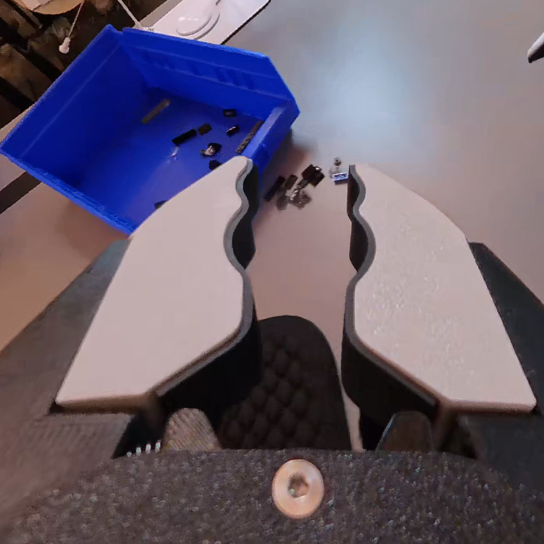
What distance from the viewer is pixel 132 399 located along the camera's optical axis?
0.068 m

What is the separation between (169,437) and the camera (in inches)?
2.49

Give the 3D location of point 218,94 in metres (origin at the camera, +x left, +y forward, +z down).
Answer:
(0.067, 0.509, -0.227)

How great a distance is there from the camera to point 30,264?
568 millimetres

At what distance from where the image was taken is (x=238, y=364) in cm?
7.5

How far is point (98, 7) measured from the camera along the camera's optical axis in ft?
7.180

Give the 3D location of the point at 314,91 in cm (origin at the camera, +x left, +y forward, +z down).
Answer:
(-5.3, 48.2, -22.1)

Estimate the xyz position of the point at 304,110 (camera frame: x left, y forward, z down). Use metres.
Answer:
(-0.040, 0.477, -0.195)

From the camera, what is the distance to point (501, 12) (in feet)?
1.346

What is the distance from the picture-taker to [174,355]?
7.3cm

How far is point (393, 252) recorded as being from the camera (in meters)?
0.089

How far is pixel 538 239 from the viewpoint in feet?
1.081
